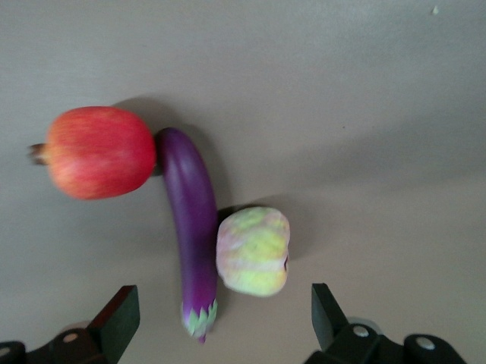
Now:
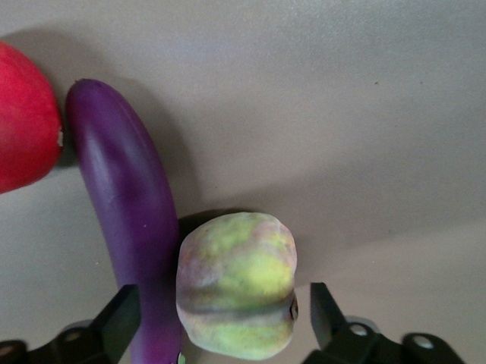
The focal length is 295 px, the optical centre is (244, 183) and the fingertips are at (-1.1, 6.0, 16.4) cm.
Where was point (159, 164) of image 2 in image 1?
[207, 178]
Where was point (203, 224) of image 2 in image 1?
[233, 213]
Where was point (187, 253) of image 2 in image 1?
[224, 230]
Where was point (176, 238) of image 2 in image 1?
[217, 221]
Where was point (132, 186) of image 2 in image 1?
[193, 191]
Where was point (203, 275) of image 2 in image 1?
[234, 242]
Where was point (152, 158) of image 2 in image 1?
[204, 174]
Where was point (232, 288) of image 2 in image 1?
[250, 249]
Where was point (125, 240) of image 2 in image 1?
[187, 221]
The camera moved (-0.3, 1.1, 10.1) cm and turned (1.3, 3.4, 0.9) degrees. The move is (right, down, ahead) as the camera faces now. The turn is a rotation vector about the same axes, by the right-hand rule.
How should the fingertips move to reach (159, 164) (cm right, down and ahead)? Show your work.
In image 1: (207, 178)
Lens distortion: small
Corrected for the turn = (207, 178) rotated by (-1.3, -3.4, -0.9) degrees = (189, 185)
Disparity in x = 189 - 159 = 30 px
Pixels from centre = 189 - 244 = -55 px
Depth = (focal length * move right - pixels from centre * move ahead) / disparity = (295 * (-0.3) - (-55) * 10.1) / 30 = (-88.5 - (-555.5)) / 30 = 467 / 30 = 15.6 cm
Right of the camera = (x - centre x) * depth / focal length = (159 - 244) * 15.6 / 295 = -4.5 cm
Down from the camera = (y - centre y) * depth / focal length = (164 - 183) * 15.6 / 295 = -1.0 cm
Offset = (right, down, depth) - fingertips = (-4.5, -1.0, 15.6) - (-1.1, 6.0, 16.4) = (-3.4, -7.0, -0.8) cm
If I closed now, would that point be between the fingertips? no
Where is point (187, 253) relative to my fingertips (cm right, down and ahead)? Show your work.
In image 1: (224, 230)
Lens distortion: small, but the point shifts too little to triangulate reliably
Depth by eye ≈ 15.6 cm
Right of the camera = (x - centre x) * depth / focal length = (187 - 244) * 15.6 / 295 = -3.0 cm
Down from the camera = (y - centre y) * depth / focal length = (253 - 183) * 15.6 / 295 = 3.7 cm
Offset = (right, down, depth) - fingertips = (-3.0, 3.7, 15.6) - (-1.1, 6.0, 16.4) = (-1.9, -2.3, -0.8) cm
If I closed now, would that point be between the fingertips? no
